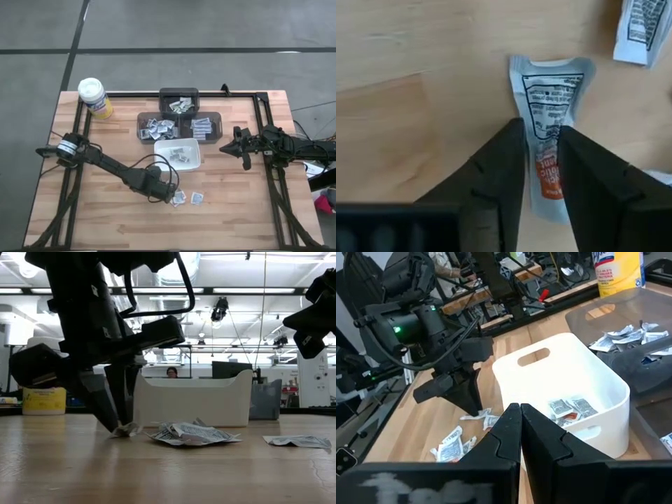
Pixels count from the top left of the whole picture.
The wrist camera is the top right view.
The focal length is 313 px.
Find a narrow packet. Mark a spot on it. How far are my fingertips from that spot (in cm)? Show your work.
Where the fingertips would meet: pixel (536, 138), depth ~ 11.0 cm
Narrow packet: pixel (549, 95), depth ~ 10.7 cm
Ahead = object depth - fingertip depth = 10.7 - 11.0 = -0.3 cm
Right of the fingertips ~ 0.4 cm
Down from the fingertips ~ -1.5 cm
Straight-line distance = sqrt(ahead**2 + right**2 + down**2) = sqrt((-0.3)**2 + 0.4**2 + (-1.5)**2) = 1.6 cm
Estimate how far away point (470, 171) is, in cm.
7.1
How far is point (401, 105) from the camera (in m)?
0.099
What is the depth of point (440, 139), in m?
0.104
